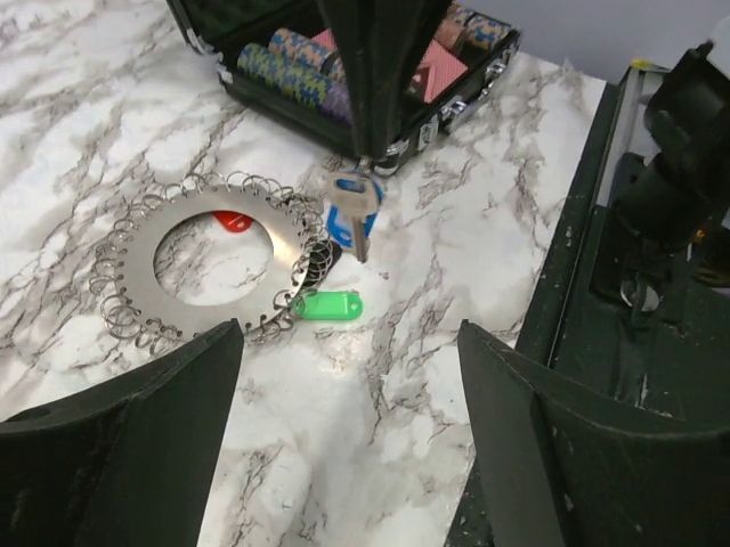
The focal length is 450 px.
If someone slid the green key tag over to the bare silver key near column 350, row 190, would it travel up or down in the frame? up
From the camera's view, to reach the bare silver key near column 350, row 190, which way must the red key near column 236, row 222 travel horizontally? right
Seen from the camera, does the bare silver key near column 350, row 190 appear closer or farther than the red key near column 236, row 222? closer
Seen from the camera, does the green key tag appear farther or closer than the bare silver key near column 350, row 190? farther
